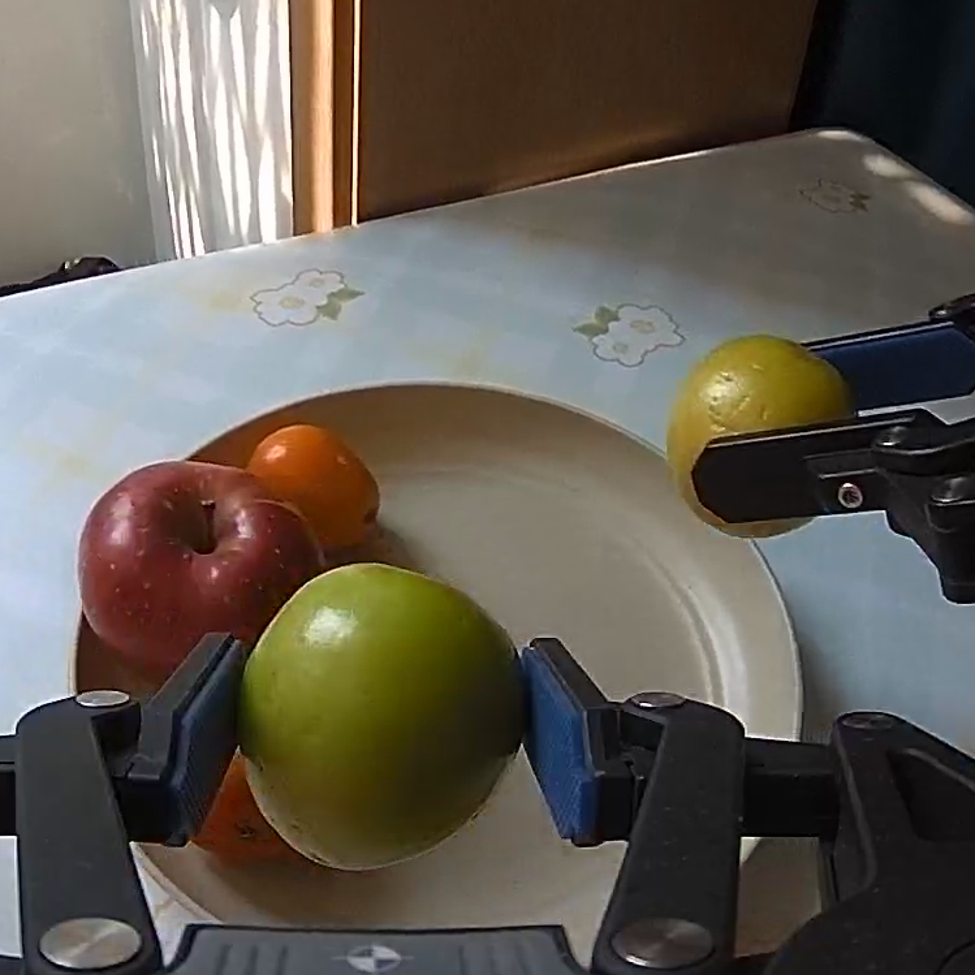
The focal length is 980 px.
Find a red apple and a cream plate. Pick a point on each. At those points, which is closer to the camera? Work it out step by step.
Red apple: at (188, 563), depth ≈ 22.3 cm
Cream plate: at (604, 536), depth ≈ 29.7 cm
Depths: 22.3 < 29.7
Closer: red apple
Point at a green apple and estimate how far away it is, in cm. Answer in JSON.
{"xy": [376, 719], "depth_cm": 12.5}
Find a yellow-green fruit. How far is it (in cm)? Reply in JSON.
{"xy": [754, 413], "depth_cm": 19.8}
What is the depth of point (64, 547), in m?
0.30
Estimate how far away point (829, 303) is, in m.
0.41
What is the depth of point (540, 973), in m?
0.06
